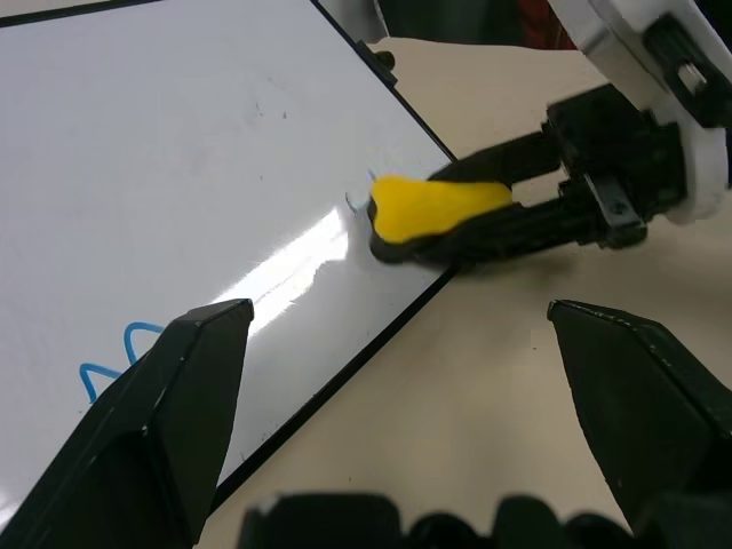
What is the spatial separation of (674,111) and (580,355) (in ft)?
0.361

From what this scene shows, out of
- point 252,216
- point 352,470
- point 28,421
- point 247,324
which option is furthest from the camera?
point 252,216

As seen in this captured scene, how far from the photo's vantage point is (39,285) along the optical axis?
0.489 ft

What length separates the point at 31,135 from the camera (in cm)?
16.7

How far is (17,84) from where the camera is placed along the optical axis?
0.172 meters

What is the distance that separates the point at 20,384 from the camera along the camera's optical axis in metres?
0.137

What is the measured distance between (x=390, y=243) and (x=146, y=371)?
14.8cm

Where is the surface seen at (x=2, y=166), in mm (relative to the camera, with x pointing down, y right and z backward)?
(-40, -129, -158)

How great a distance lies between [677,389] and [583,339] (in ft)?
0.086

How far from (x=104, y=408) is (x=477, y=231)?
165 mm

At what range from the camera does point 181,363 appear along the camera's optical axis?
0.222 feet

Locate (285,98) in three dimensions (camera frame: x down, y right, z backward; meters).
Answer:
(-0.093, -0.042, -0.234)

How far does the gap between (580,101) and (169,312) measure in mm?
180

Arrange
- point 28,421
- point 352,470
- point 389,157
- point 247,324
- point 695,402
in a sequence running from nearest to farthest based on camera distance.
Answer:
point 695,402
point 247,324
point 28,421
point 352,470
point 389,157

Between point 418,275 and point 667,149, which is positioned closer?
point 667,149

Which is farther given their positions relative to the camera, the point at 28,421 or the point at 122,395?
the point at 28,421

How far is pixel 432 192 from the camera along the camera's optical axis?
0.212 meters

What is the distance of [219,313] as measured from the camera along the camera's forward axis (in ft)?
0.278

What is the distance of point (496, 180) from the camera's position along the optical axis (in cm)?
21.8

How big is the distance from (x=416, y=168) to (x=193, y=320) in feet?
0.674

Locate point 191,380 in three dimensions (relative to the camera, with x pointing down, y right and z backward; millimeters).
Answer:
(16, -27, -69)

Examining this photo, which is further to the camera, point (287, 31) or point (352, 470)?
point (287, 31)

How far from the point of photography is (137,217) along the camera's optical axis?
0.173 m
